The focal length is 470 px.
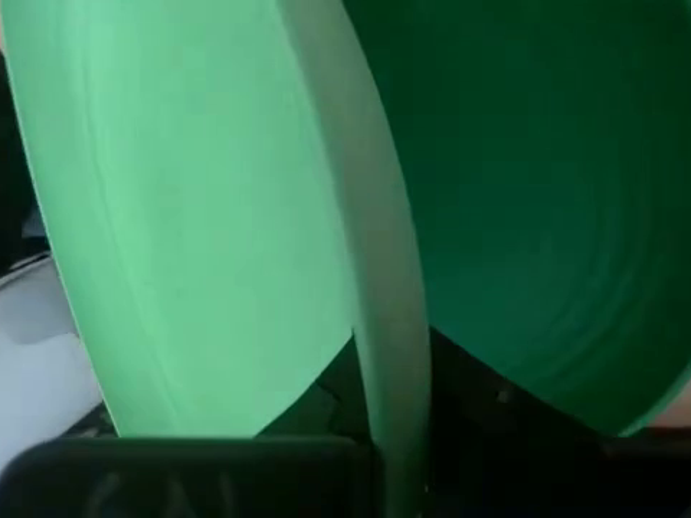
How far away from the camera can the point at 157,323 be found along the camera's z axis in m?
0.208

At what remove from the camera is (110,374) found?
0.216 metres

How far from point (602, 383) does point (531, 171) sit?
81mm

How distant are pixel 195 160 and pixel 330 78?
10.7 cm

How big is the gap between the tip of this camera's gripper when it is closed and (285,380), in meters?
0.055

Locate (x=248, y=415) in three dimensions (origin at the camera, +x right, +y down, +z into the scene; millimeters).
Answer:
(-35, 57, 169)

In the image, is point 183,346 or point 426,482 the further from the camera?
point 183,346

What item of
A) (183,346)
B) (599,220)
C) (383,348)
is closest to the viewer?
(383,348)

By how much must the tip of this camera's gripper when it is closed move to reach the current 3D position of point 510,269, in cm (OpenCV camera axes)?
(5.1, -1.5, 6.5)

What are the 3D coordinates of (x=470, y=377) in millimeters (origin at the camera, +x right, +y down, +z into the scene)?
(20, 19, 76)

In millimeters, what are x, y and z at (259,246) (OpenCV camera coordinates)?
(-26, -4, 144)

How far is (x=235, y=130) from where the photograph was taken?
13.6 cm

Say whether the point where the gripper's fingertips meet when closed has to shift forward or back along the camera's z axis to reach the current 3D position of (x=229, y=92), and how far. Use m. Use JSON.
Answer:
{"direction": "forward", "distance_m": 0.024}

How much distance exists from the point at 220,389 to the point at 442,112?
0.133 meters

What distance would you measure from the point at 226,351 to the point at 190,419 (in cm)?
4.5

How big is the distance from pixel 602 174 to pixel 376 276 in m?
0.120

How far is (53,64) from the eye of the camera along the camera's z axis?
18.2 cm

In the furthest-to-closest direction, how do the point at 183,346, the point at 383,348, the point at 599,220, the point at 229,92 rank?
1. the point at 183,346
2. the point at 599,220
3. the point at 229,92
4. the point at 383,348

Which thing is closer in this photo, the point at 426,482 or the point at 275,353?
the point at 426,482

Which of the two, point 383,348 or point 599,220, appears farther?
point 599,220

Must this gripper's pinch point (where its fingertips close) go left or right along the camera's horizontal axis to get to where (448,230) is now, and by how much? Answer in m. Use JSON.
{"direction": "right", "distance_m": 0.028}

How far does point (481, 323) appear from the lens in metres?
0.184

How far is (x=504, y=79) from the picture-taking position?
0.490ft

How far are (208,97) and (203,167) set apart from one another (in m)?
0.024

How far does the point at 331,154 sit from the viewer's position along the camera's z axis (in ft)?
0.200

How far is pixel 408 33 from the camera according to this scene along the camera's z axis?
15.4cm

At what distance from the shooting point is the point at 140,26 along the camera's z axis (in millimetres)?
152
